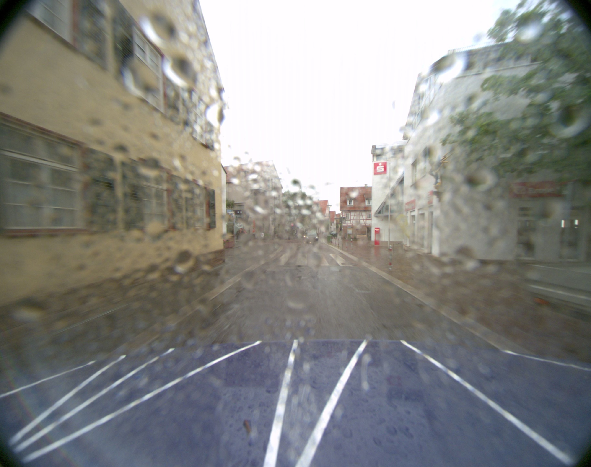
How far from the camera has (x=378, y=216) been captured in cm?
2129

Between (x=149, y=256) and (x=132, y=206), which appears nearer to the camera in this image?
(x=132, y=206)

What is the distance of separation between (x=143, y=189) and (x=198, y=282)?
303 cm

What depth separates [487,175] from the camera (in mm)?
9126

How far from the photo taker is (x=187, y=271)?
6450 millimetres

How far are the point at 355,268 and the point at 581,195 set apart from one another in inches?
306

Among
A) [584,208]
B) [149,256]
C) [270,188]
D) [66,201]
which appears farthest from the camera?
[270,188]

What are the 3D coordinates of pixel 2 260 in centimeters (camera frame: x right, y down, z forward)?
(-378, 31, 267)

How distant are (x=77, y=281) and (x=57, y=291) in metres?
0.30

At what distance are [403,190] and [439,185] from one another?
9.30 m

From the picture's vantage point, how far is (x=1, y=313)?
2.65m

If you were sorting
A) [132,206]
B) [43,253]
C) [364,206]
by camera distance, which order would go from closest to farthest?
[43,253]
[132,206]
[364,206]

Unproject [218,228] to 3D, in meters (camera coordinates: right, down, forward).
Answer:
(-3.33, -0.29, 8.83)

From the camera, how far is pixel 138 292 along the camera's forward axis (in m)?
4.70

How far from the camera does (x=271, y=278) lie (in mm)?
7207

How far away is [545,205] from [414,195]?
254 inches

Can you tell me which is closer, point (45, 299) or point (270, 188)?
point (45, 299)

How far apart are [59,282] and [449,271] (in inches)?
498

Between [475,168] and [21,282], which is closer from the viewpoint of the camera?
[21,282]

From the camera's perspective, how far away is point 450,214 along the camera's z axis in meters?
9.60

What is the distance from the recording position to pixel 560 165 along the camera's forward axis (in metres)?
6.19

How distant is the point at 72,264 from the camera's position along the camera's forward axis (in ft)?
11.3

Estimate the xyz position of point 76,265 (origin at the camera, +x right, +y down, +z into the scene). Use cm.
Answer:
(-369, 50, 348)
